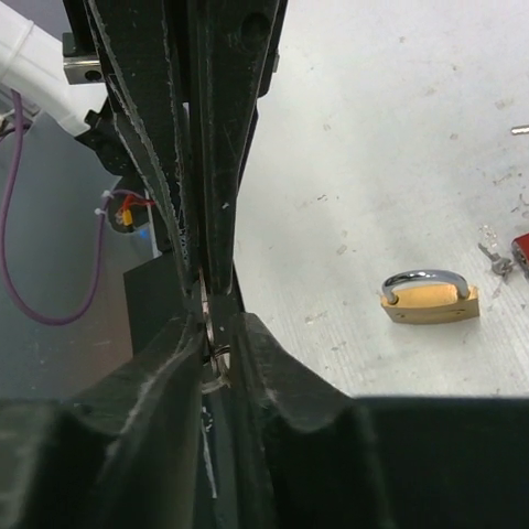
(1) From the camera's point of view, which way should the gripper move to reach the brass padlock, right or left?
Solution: right
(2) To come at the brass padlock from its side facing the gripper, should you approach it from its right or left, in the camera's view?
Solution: left
